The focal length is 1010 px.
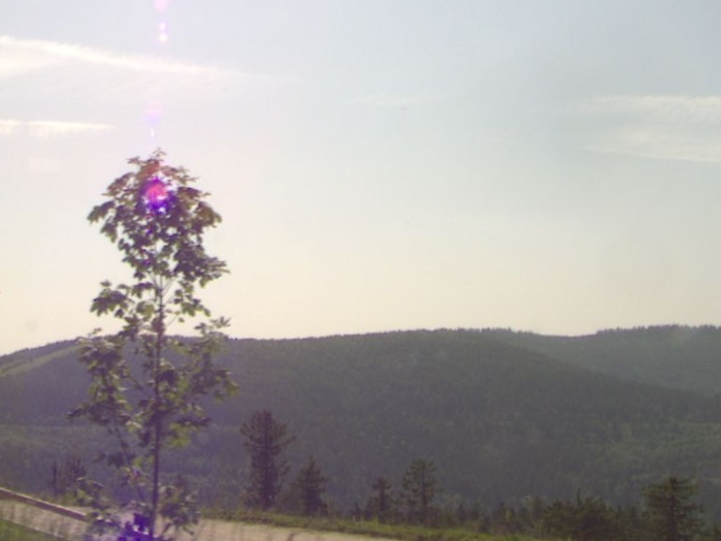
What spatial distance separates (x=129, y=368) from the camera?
839 centimetres

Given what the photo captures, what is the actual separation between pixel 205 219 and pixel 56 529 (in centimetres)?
4989

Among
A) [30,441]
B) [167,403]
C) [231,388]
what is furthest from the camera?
[231,388]

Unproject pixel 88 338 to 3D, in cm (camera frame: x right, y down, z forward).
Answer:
(-250, 59, 905)

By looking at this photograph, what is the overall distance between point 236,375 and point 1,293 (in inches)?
140

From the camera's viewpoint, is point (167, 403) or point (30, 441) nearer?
point (30, 441)

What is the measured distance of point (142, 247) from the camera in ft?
27.2

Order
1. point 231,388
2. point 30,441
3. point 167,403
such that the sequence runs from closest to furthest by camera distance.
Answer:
1. point 30,441
2. point 167,403
3. point 231,388

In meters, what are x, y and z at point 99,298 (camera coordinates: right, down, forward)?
(-2.15, 0.22, 8.16)

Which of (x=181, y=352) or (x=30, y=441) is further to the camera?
(x=181, y=352)

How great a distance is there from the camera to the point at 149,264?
338 inches

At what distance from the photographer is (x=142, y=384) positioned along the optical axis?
8.35 m

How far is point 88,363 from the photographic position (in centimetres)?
890

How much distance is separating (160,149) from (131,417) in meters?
2.20

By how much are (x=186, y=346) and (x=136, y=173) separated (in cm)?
154

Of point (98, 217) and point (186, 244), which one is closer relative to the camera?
point (98, 217)

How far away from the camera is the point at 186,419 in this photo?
8.31m

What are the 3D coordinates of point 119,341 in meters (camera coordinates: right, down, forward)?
(-2.21, 0.62, 9.11)

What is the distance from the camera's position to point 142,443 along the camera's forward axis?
8.28 meters

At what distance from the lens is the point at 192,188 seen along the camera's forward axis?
8590mm

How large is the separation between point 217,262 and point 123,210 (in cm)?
86

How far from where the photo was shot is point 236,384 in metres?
8.49

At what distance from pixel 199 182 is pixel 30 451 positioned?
11.1 ft
